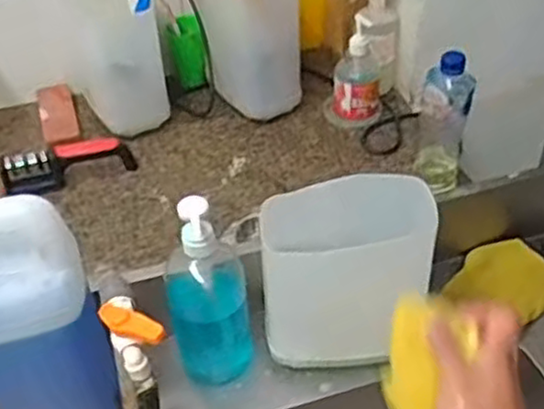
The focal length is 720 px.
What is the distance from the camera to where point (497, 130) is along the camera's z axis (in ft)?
4.30

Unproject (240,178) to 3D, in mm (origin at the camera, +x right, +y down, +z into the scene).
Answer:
(-49, -38, 1137)

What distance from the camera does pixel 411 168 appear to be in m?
1.08

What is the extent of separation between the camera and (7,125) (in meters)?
1.27

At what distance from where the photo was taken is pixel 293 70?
123.1 cm

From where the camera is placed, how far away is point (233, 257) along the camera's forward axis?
80.1cm

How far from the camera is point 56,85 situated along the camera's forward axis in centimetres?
131.8

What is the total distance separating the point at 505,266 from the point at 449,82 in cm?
26.3

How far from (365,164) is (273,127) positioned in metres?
0.19

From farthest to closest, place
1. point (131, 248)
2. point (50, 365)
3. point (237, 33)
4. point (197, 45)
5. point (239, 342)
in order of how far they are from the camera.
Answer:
1. point (197, 45)
2. point (237, 33)
3. point (131, 248)
4. point (239, 342)
5. point (50, 365)

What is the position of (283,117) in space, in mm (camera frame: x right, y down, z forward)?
(18, -147, 1258)

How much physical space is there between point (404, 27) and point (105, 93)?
503mm

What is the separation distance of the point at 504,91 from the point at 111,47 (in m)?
0.67

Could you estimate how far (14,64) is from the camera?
127.8 centimetres

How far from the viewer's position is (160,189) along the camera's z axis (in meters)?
1.12

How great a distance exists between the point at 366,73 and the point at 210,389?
0.60 meters

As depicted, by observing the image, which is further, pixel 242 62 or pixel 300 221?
pixel 242 62

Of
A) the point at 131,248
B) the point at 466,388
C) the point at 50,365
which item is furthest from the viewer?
the point at 131,248

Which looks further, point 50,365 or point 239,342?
point 239,342

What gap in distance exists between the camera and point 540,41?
4.220 ft

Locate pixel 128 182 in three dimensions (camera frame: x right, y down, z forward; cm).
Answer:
(-22.4, -3.2, 113.1)

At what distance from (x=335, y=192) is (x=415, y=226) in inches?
3.67

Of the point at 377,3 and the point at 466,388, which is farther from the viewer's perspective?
the point at 377,3
